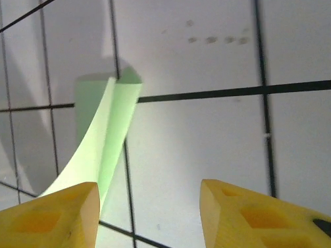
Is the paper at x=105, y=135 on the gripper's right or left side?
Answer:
Left, that's it.
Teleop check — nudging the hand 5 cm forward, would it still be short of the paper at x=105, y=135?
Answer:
yes
